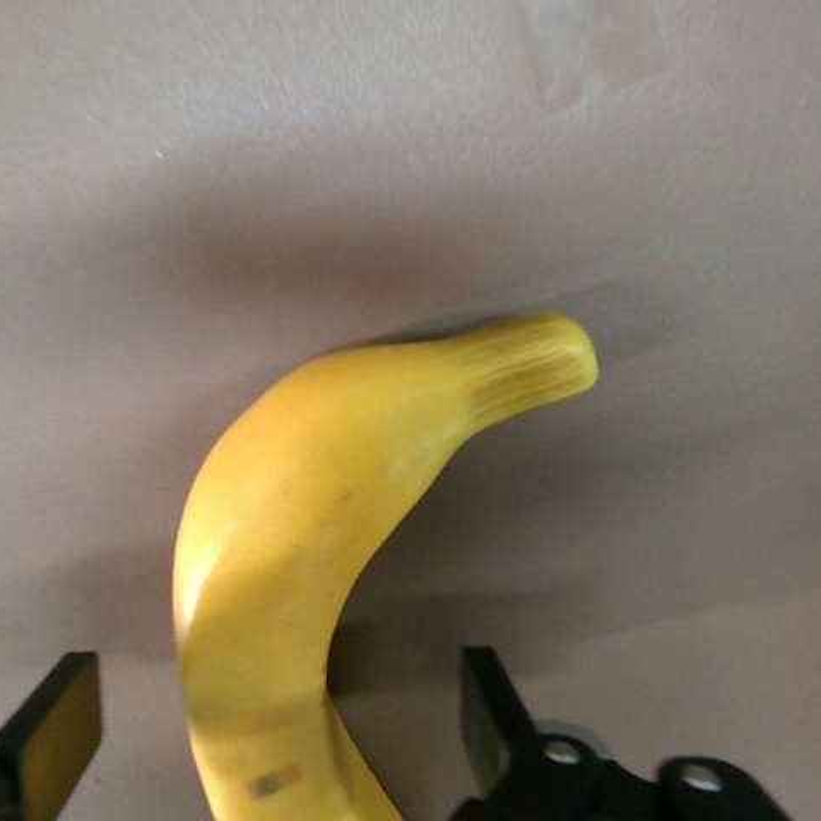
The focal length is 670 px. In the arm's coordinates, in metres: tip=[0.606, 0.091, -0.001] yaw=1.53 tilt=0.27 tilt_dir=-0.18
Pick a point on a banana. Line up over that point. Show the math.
Banana: pixel (310, 479)
Spot straight below the gripper: (283, 668)
Gap right in the picture ≈ 0.009 m
Gap up in the picture ≈ 0.063 m
Picture right, in the arm's axes = (cos(yaw), sin(yaw)) = (cos(1.53), sin(1.53)) = (0.041, 0.999)
Picture up, in the arm's axes = (-sin(yaw), cos(yaw)) = (-0.999, 0.041)
Move = gap right * picture right + gap up * picture up = 0.009 * (0.041, 0.999) + 0.063 * (-0.999, 0.041) = (-0.063, 0.012) m
Target = tip + move = (0.606, 0.091) + (-0.063, 0.012) = (0.543, 0.103) m
Distance to move = sqrt((-0.063)^2 + 0.012^2) = 0.064 m
Lined up before the move (within 0.02 m)? 0.064 >= 0.02, so no
